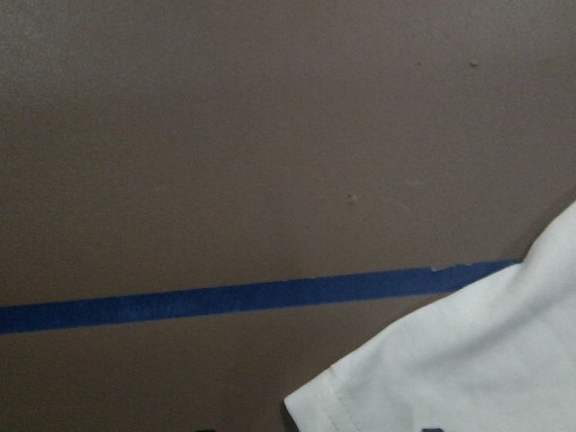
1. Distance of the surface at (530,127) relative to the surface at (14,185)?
~19.1 centimetres
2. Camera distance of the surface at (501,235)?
~15.2 centimetres
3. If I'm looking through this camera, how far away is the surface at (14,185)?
~15.2 centimetres
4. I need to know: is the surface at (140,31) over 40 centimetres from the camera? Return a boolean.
False
